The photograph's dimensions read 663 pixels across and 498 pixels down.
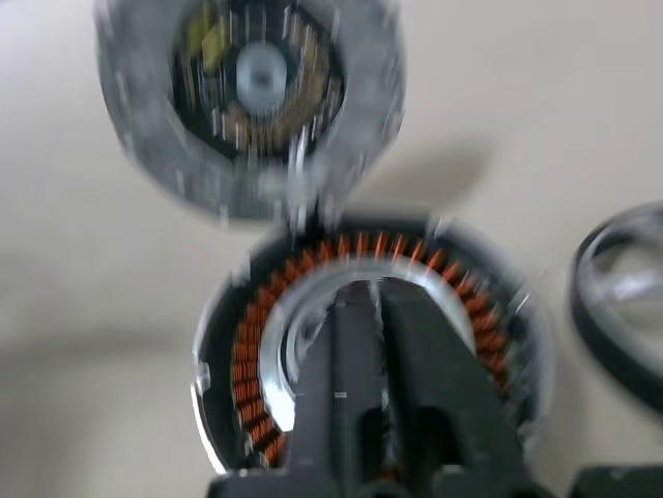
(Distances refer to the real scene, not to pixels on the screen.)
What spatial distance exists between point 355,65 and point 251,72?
0.033 metres

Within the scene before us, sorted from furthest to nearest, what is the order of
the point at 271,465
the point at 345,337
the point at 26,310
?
the point at 26,310 > the point at 271,465 > the point at 345,337

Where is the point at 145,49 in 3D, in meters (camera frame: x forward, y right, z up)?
(0.115, -0.051, 0.056)

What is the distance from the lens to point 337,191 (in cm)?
13.3

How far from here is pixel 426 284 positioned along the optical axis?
0.123 meters

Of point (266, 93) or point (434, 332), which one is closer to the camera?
point (434, 332)

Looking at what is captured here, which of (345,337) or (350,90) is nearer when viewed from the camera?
(345,337)

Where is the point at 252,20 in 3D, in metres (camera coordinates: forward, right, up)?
(0.119, -0.022, 0.067)

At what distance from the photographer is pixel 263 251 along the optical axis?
5.44 inches

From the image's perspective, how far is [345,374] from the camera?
2.58 inches

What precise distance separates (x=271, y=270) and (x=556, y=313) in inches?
3.63

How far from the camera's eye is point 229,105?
123mm

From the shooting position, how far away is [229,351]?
124 millimetres

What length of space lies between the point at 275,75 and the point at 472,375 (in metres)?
0.101

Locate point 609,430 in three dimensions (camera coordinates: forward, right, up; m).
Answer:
(0.111, 0.078, -0.050)

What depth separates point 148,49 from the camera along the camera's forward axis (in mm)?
115

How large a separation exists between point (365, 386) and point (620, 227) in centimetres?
12.4

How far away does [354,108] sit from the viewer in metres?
0.130

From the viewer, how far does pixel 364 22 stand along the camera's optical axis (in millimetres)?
124

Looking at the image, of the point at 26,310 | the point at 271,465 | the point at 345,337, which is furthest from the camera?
the point at 26,310

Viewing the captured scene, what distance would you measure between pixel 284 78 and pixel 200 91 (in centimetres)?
2.5

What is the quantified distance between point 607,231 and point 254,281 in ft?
0.394

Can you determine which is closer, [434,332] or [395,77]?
[434,332]
